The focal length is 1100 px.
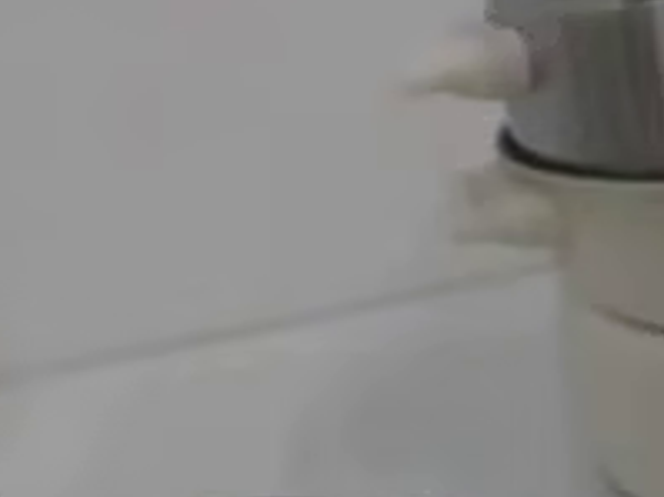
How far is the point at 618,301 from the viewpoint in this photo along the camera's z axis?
0.416 m

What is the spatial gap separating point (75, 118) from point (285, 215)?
15.8 centimetres

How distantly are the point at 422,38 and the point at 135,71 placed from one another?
18.8 cm

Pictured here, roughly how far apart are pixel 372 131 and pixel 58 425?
0.280m

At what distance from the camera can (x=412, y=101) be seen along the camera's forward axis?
723mm

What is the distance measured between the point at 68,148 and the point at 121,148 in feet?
0.125

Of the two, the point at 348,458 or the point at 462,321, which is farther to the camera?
the point at 462,321

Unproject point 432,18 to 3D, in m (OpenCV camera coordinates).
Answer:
(0.059, -0.144, 0.707)

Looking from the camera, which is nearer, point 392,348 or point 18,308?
point 392,348

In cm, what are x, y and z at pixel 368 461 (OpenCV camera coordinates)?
(1.6, 10.7, 55.8)

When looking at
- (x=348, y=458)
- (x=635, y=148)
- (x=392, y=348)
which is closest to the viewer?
(x=635, y=148)

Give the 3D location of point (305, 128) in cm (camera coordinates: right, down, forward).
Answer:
(-2.1, -7.9, 73.1)

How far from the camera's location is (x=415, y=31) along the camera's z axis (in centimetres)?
71.1

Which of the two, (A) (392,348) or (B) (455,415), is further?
(A) (392,348)

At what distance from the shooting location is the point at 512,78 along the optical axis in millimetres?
415

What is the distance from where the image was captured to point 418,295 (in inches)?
29.78

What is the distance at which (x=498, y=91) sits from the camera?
0.419 m

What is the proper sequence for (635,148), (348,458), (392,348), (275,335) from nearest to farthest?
(635,148), (348,458), (392,348), (275,335)

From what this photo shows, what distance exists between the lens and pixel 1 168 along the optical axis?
29.55 inches

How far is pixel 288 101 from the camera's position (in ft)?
2.386

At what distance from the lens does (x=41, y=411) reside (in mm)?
722

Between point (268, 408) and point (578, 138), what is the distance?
12.18 inches

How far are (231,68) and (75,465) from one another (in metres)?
0.275
